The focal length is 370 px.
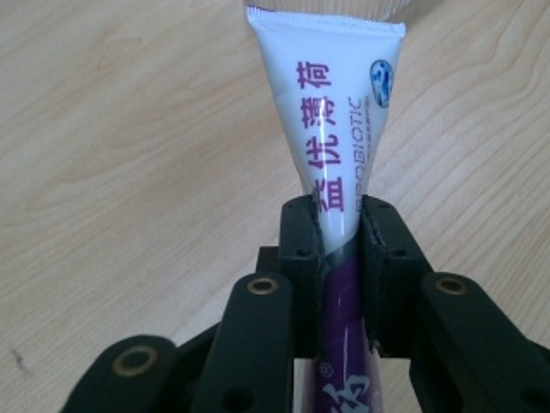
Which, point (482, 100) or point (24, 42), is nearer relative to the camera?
point (482, 100)

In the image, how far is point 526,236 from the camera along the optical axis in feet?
0.565

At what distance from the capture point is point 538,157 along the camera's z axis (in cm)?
18.4

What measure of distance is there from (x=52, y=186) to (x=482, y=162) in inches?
9.01

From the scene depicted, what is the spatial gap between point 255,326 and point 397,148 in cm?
15.7

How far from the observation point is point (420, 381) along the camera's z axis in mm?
72

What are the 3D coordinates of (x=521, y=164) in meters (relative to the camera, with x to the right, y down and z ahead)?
(0.127, -0.022, 0.184)

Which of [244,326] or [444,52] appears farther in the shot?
[444,52]

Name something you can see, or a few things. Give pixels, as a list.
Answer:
- white-and-purple squeezable tube (337, 129)

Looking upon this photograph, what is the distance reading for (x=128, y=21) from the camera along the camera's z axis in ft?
0.790

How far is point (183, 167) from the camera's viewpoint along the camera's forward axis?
0.204m

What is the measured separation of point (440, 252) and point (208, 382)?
152 millimetres

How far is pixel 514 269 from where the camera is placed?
0.168 m

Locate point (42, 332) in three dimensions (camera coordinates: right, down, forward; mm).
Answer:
(-111, 60, 183)

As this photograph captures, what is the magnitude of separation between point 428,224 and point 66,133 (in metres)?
0.204

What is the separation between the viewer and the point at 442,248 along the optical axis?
175mm

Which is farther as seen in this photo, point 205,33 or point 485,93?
point 205,33

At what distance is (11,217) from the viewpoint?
0.205 meters
